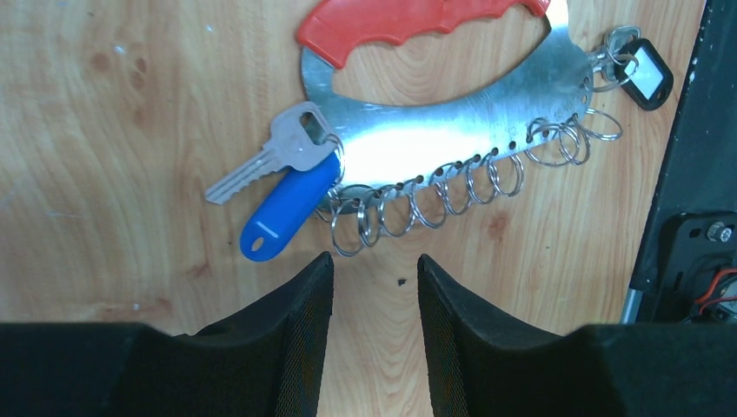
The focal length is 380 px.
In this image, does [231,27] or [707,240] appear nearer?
[231,27]

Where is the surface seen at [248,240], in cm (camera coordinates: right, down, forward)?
(-4.4, 1.0, 13.1)

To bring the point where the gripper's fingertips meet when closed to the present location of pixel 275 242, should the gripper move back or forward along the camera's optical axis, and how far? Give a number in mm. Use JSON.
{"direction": "back", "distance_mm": 19}

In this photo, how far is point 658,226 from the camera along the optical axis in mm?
240

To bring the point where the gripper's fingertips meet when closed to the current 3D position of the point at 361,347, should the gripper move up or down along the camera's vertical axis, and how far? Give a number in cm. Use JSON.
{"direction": "down", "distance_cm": 4.8}

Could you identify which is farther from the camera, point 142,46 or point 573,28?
point 573,28

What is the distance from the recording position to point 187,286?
0.147 m

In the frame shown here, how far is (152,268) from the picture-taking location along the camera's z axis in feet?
0.462

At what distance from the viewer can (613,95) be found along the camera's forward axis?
0.641 feet

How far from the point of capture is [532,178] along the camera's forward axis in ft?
0.630

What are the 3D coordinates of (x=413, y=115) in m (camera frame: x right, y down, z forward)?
(0.016, -0.041, 0.157)

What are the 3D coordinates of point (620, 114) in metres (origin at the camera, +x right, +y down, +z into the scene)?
(0.133, -0.053, 0.201)

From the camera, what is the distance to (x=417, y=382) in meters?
0.206

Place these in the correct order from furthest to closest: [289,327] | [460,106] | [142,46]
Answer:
[460,106] > [142,46] > [289,327]

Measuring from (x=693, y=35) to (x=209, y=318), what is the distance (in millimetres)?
284

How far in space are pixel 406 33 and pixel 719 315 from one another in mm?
299

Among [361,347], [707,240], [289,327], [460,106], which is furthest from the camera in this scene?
[707,240]

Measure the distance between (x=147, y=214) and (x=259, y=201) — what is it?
0.039m

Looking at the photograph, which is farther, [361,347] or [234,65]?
[361,347]

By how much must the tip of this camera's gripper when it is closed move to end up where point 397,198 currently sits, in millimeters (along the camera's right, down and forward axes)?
(11, -25, 19)

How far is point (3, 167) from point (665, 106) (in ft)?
0.985

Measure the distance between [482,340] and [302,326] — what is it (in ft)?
0.141

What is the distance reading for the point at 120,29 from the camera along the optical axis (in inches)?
4.59

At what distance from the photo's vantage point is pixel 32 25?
10.9cm

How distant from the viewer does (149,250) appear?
0.139m

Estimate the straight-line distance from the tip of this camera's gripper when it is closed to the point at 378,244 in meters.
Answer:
0.023

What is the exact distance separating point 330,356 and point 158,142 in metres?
0.120
